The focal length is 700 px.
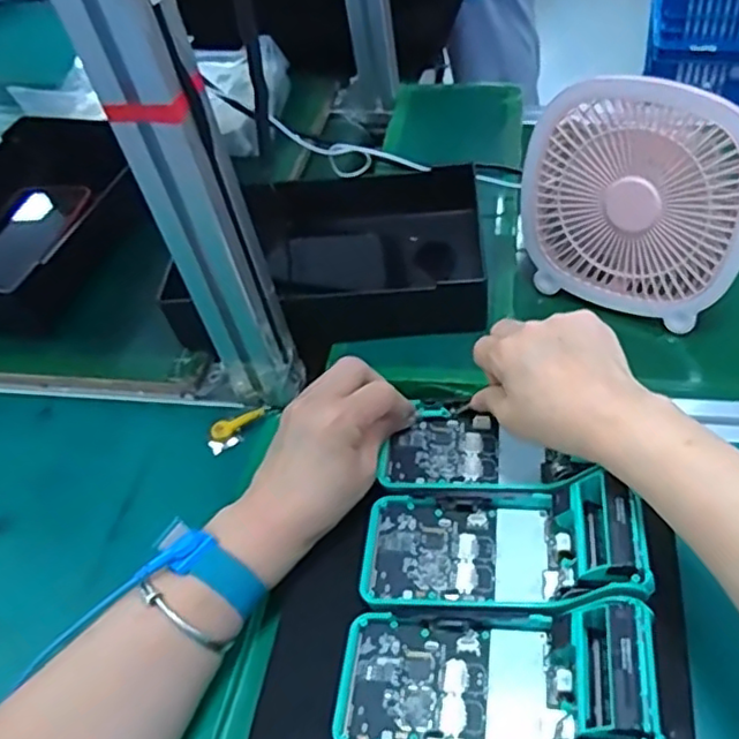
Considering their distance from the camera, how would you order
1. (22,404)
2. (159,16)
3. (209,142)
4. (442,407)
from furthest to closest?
(22,404) → (442,407) → (209,142) → (159,16)

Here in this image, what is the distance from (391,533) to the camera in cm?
46.0

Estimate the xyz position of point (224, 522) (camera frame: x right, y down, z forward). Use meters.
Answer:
(-0.085, 0.093, 0.447)

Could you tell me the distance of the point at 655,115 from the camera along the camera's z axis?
0.494 m

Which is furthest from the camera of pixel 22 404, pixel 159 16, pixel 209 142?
pixel 22 404

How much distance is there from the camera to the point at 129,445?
56.9cm

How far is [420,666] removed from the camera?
1.340 feet

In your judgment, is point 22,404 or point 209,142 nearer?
point 209,142

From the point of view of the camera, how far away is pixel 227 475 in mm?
548

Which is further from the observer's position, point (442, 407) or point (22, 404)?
point (22, 404)

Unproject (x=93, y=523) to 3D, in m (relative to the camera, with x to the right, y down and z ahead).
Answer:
(-0.189, 0.109, 0.530)

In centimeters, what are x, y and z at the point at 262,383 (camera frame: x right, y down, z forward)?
(-7.6, 1.0, 54.0)

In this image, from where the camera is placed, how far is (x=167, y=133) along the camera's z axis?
1.276 ft

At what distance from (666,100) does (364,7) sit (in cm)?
41.6

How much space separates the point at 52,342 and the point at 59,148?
0.236 meters

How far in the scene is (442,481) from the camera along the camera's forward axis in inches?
18.88

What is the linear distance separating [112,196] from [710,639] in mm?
607

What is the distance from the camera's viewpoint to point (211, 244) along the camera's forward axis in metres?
0.456

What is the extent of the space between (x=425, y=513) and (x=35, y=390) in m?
0.356

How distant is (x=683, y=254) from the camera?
53.0cm

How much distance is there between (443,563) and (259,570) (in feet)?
0.366

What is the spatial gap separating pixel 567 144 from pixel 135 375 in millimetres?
400

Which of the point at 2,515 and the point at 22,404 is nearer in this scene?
the point at 2,515
